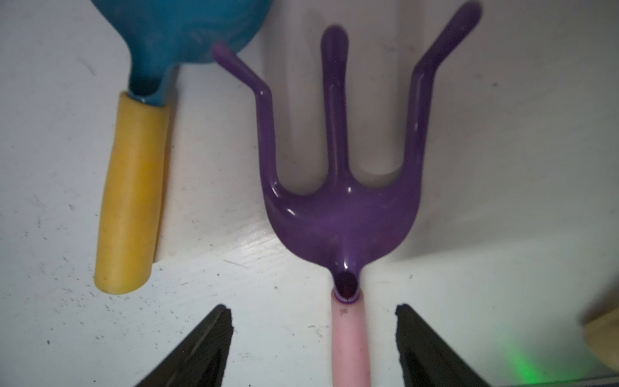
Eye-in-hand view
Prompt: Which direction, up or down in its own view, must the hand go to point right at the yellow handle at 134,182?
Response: up

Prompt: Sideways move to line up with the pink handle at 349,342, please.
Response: right 2.0 centimeters

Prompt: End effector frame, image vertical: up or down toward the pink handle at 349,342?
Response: down

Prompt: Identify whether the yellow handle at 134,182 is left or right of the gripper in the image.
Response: left

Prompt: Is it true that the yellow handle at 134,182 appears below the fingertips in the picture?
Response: no

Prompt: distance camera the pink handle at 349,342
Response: around 11.6 centimeters

